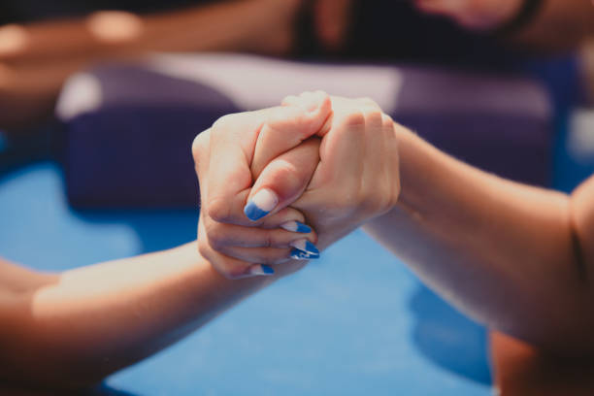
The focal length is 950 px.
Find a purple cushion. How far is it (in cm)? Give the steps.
Location: (201, 90)
Opposite edges: (65, 129), (546, 110)
Apparent span = sqrt((546 - 65)**2 + (129 - 110)**2) = 481 px
Physical span ~ 48.0 cm
Distance from the camera = focal length * physical span / apparent span = 950 * 48.0 / 481 = 94.8 cm
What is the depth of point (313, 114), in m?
0.51
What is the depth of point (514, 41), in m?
1.11
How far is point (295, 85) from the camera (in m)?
1.00
